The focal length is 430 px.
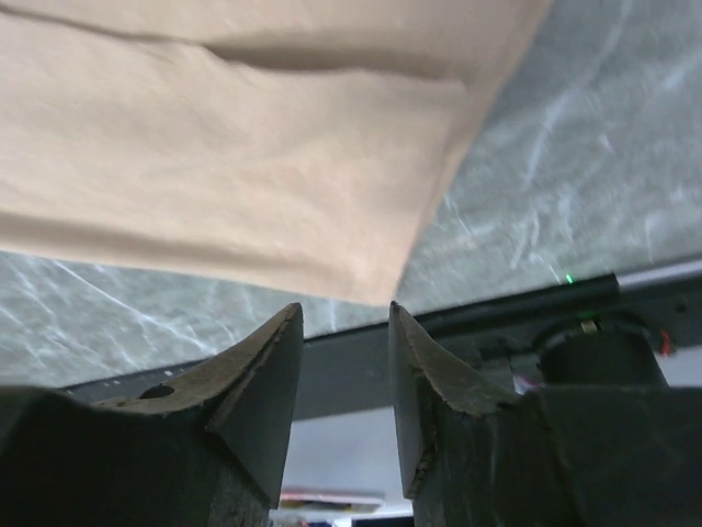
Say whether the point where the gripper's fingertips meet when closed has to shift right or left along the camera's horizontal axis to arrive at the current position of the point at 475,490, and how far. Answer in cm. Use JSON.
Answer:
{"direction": "right", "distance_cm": 1.9}

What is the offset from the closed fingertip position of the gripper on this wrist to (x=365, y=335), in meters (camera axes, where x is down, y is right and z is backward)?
(0.030, 0.009, -0.136)

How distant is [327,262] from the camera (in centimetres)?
23.3

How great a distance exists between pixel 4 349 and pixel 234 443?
337 mm

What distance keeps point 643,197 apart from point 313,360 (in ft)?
0.736

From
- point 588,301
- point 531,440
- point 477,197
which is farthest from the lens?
point 588,301

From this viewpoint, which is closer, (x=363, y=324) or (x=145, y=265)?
(x=145, y=265)

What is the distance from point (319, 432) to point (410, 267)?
0.254 meters

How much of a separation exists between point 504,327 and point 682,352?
0.138 meters

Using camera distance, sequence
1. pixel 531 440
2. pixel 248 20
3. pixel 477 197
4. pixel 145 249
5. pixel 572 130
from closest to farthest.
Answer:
1. pixel 531 440
2. pixel 248 20
3. pixel 572 130
4. pixel 477 197
5. pixel 145 249

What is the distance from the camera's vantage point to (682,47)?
0.146 m

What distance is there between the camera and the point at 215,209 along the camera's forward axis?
20.4 centimetres

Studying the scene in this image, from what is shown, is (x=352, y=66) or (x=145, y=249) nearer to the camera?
(x=352, y=66)

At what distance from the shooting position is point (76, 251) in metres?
0.228

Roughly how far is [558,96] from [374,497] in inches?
23.99

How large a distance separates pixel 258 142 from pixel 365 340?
6.31 inches

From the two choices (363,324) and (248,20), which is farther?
(363,324)

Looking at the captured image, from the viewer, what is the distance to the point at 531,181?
0.622 ft

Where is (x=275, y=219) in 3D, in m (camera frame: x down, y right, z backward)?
(-0.020, -0.041, -0.209)

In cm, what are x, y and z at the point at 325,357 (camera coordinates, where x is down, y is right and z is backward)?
(6.8, -2.5, -30.7)

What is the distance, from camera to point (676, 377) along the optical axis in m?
0.318

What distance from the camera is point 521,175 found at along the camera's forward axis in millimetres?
187

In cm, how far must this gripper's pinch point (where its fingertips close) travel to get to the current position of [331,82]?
8.4

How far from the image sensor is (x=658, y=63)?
0.490 ft

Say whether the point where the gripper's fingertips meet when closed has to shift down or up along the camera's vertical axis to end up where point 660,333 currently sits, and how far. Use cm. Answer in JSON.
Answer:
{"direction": "down", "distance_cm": 2.7}

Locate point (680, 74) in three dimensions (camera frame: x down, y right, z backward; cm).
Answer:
(-6.7, 11.5, -15.2)

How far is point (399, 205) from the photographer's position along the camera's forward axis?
0.201m
